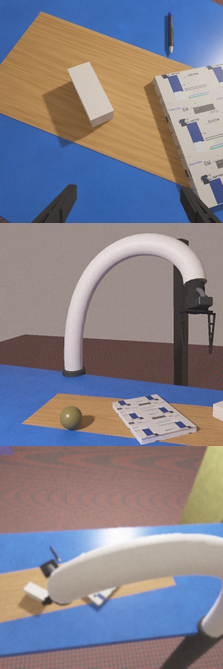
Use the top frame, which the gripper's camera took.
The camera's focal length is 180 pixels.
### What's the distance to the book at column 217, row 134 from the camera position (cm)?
26.5 centimetres from the camera.

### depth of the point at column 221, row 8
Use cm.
38.4 centimetres, roughly.

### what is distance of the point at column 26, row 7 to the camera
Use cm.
36.7 centimetres, roughly.

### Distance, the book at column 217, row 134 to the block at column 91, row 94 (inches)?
Around 7.8 inches, point to point.

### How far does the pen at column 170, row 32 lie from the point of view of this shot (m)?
It's about 0.344 metres away.

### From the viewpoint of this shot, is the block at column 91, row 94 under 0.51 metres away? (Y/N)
Y.

